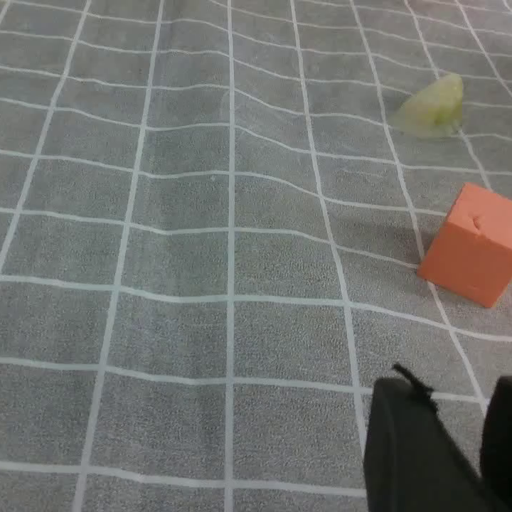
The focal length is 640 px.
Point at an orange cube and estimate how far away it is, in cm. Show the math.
Location: (480, 247)
Edges: (457, 293), (504, 198)
Size in pixels = sqrt((504 - 457)^2 + (293 - 198)^2) = 106 px
Actual size ≈ 4.7 cm
Distance from the camera = focal length * actual size / size in pixels = 640 * 4.7 / 106 = 28.4 cm
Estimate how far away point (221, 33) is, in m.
0.426
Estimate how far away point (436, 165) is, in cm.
35.9
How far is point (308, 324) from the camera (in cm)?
26.1
